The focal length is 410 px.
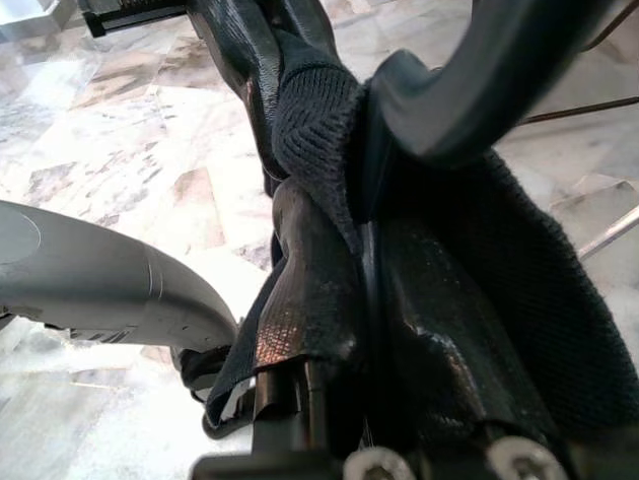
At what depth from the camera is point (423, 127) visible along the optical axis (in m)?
0.07

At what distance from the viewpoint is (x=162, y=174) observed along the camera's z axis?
1096mm

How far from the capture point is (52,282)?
284 mm

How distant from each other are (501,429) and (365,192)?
0.04m

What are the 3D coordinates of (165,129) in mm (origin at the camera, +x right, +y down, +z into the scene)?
(-459, -331, 1208)

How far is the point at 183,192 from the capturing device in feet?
3.44

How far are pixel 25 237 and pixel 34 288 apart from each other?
36 mm

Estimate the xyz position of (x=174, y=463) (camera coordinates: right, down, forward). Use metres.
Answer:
(-0.264, 0.409, 0.742)

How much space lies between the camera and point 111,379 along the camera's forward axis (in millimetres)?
855

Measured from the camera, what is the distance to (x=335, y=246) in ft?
0.22

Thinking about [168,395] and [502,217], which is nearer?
[502,217]

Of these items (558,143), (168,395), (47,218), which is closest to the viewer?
(47,218)

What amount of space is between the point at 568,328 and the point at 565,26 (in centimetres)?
5.1

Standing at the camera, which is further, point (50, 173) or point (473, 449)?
point (50, 173)

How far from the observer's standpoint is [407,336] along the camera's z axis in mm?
63

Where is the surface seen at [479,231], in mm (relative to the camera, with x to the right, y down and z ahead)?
(28, -1, 71)

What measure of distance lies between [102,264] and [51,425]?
733 mm

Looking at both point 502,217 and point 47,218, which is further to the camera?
point 47,218

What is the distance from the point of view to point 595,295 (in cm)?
7.2

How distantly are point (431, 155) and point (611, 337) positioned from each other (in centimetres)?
4.6

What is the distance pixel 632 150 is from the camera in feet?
3.38

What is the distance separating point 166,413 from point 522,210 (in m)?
0.87

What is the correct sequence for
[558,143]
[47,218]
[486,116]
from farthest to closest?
[558,143]
[47,218]
[486,116]
